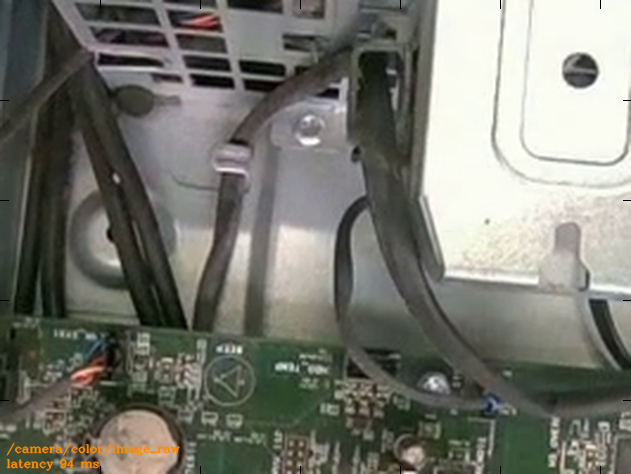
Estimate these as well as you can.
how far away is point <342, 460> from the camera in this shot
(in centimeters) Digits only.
23
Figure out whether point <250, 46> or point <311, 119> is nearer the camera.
point <250, 46>
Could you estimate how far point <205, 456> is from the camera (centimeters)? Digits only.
23
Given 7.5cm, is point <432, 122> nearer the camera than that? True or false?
false
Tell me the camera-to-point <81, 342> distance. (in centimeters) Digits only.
23
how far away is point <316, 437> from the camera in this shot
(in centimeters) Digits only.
23
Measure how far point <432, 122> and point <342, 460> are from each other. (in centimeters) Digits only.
10
